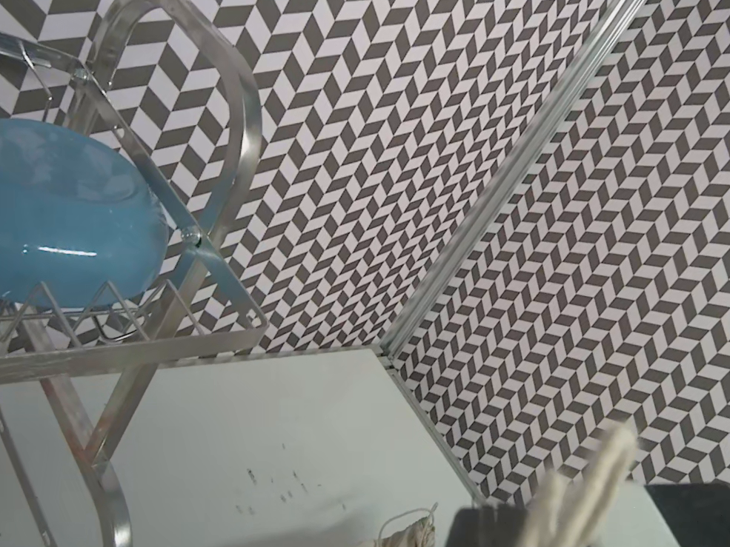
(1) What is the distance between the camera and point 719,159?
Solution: 0.600 metres
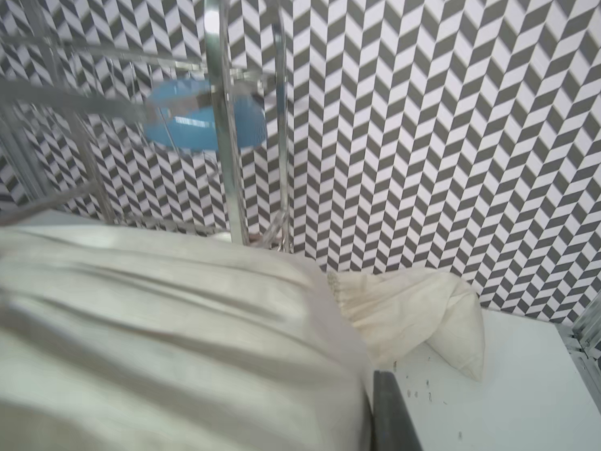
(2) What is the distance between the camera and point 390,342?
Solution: 0.383 metres
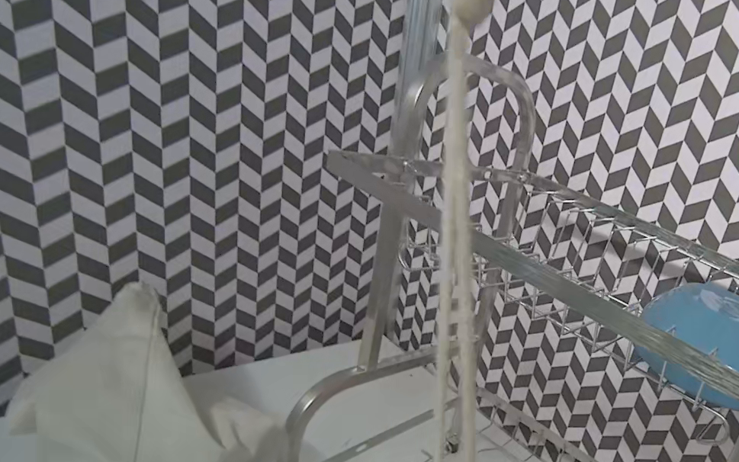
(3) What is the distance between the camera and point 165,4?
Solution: 0.616 metres
